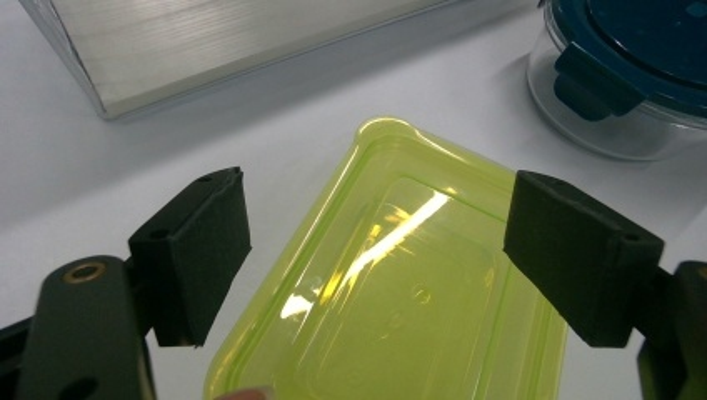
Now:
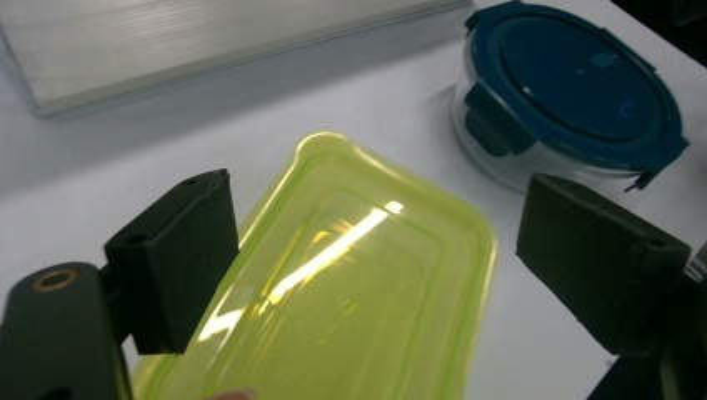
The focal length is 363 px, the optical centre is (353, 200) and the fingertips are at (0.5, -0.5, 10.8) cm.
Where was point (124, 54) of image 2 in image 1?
[179, 54]
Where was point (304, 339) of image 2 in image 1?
[371, 332]
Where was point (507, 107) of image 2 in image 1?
[606, 65]
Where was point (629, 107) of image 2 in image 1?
out of view
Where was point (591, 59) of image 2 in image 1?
[686, 9]
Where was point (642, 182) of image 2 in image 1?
out of view
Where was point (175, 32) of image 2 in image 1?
[227, 30]
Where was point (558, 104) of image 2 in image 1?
[658, 58]
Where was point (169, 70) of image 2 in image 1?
[223, 67]
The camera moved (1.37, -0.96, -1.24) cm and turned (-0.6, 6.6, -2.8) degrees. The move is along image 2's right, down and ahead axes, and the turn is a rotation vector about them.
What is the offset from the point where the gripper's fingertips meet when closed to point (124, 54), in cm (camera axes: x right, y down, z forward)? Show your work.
Same point in image 1: (179, 54)
Lens distortion: small
Without the rotation = (179, 54) rotated by (0.6, -6.6, 2.8) degrees = (132, 30)
Parallax in y = 30 − 54 = -24 px
Pixels from centre = 30 − 200 = -170 px
Depth = (focal length × move down − pixels from centre × move ahead) ÷ parallax = (363 × (-0.96) − (-170) × (-1.24)) ÷ (-24) = (-348.48 − 210.8) ÷ (-24) = -559.28 ÷ (-24) = 23.3 cm
Right of the camera ≈ -14.9 cm
Down from the camera ≈ -9.5 cm
From the fingertips = (right, down, depth) − fingertips = (-14.9, -9.5, 23.3) − (0.5, -0.5, 10.8) = (-15.4, -9.0, 12.5) cm
Between the fingers? no
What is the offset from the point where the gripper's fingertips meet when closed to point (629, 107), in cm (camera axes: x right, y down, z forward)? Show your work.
Same point in image 1: out of view, so can't triangulate
Estimated depth ≈ 22.8 cm
Right of the camera ≈ 17.5 cm
Down from the camera ≈ -5.9 cm
From the fingertips = (right, down, depth) − fingertips = (17.5, -5.9, 22.8) − (0.5, -0.5, 10.8) = (17.0, -5.4, 12.0) cm
Between the fingers? no
